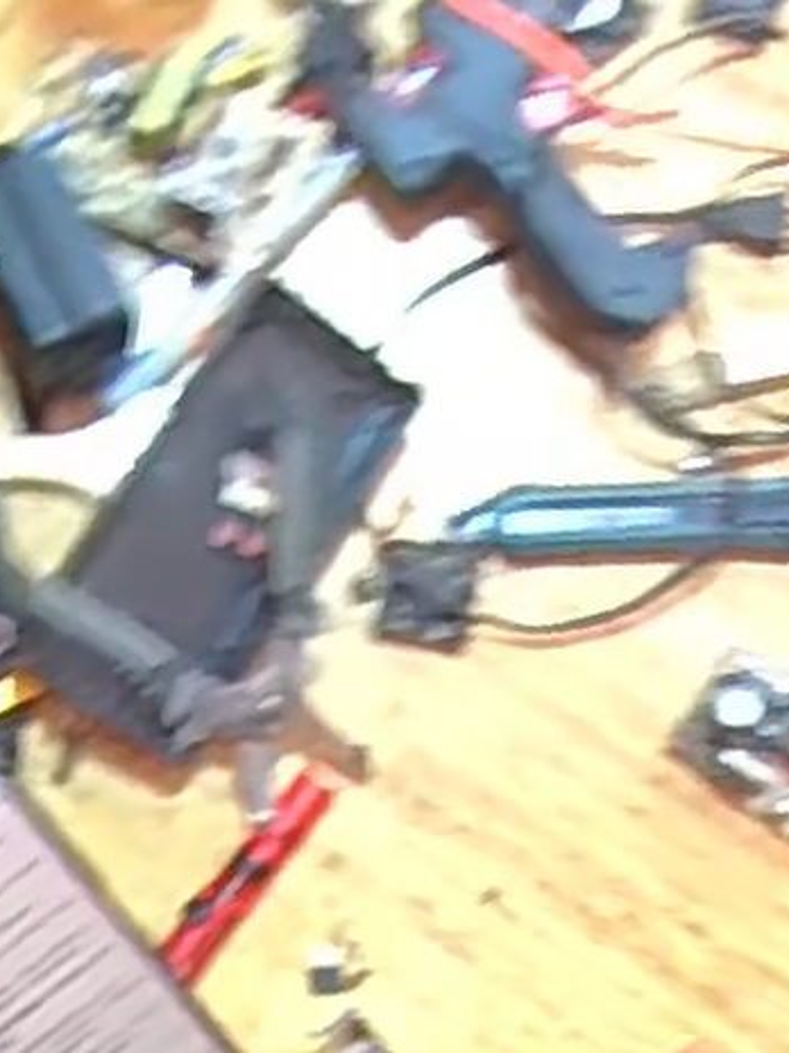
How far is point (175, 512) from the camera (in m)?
0.660
